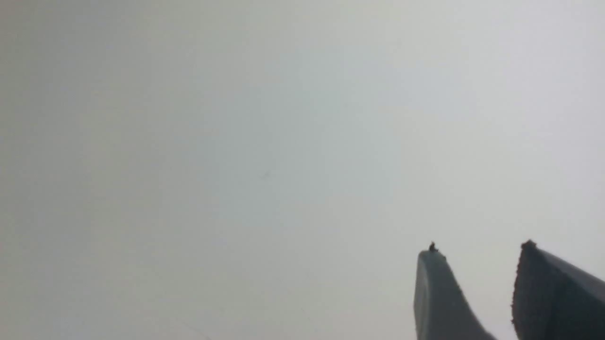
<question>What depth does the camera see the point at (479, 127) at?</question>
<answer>About 47 cm.</answer>
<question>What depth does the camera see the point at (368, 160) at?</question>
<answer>About 47 cm.</answer>
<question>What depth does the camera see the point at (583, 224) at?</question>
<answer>About 47 cm.</answer>
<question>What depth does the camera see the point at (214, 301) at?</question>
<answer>About 48 cm.</answer>
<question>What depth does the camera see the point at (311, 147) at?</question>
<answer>About 47 cm.</answer>
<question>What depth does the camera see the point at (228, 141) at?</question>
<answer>About 47 cm.</answer>
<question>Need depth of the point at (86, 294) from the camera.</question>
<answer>Maybe 48 cm.</answer>
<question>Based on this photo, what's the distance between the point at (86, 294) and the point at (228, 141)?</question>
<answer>The distance is about 24 cm.</answer>
